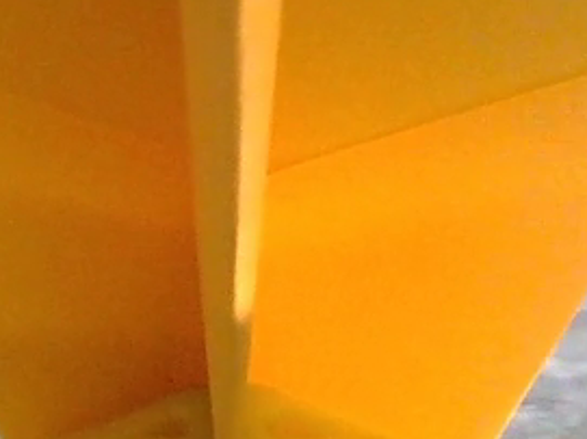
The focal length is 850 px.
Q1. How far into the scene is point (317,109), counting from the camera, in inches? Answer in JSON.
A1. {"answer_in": 2.9}

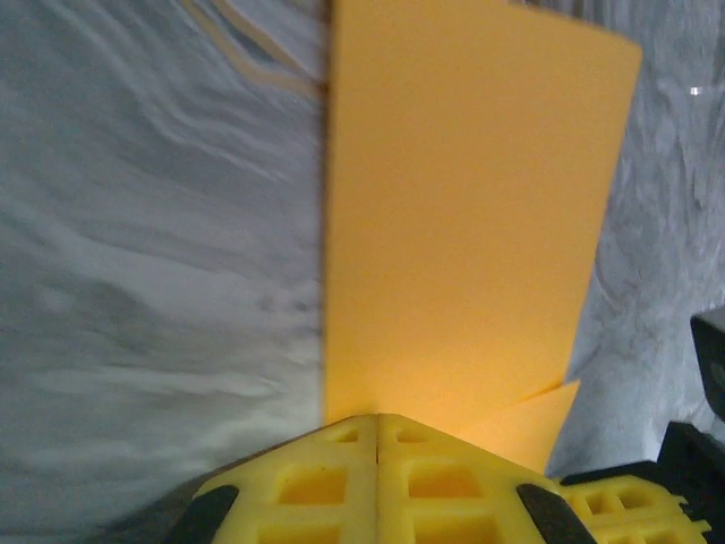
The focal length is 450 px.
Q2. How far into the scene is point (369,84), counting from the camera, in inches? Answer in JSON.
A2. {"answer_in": 2.8}

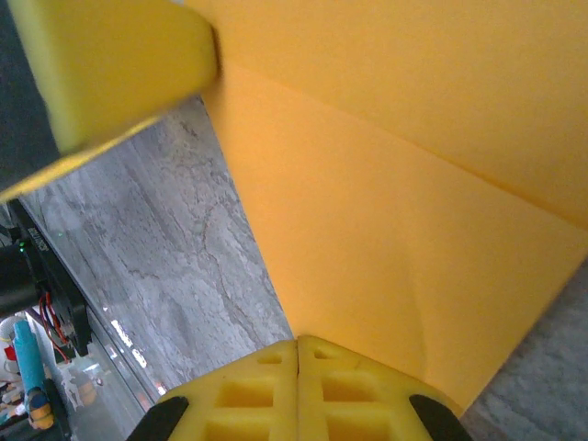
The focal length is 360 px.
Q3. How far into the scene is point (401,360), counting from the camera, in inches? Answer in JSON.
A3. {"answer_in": 2.8}

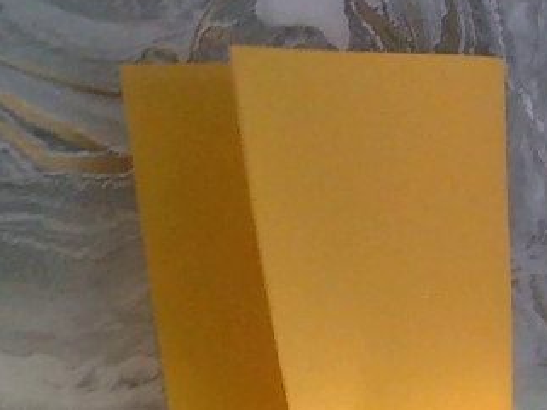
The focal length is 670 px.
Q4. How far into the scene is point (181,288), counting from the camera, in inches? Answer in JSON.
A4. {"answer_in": 4.2}

